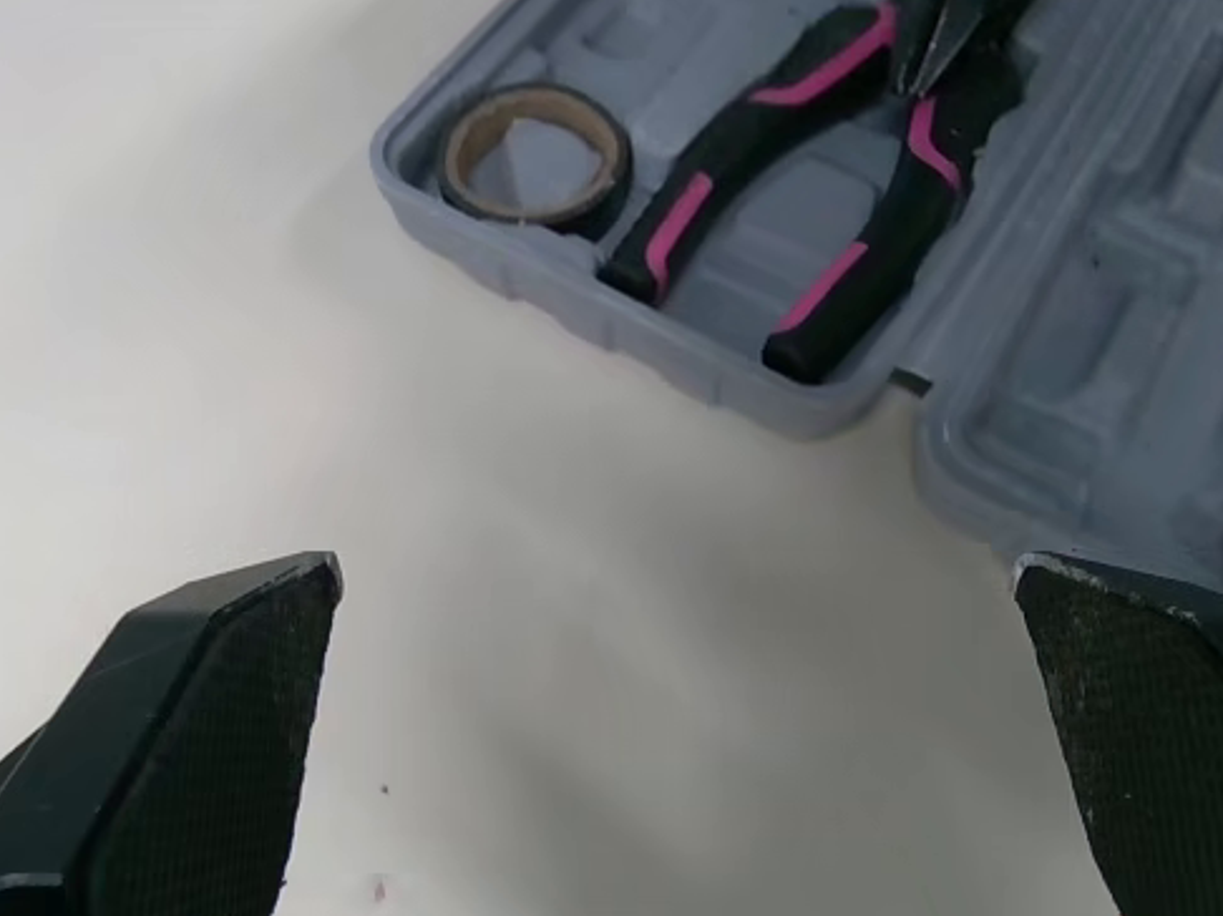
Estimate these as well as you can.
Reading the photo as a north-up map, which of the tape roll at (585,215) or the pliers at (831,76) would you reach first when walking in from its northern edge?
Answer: The pliers
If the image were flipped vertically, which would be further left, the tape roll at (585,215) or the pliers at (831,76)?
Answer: The tape roll
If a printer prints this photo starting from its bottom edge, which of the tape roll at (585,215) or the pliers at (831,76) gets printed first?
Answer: The tape roll
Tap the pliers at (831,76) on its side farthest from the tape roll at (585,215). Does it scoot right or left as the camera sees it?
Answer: Left
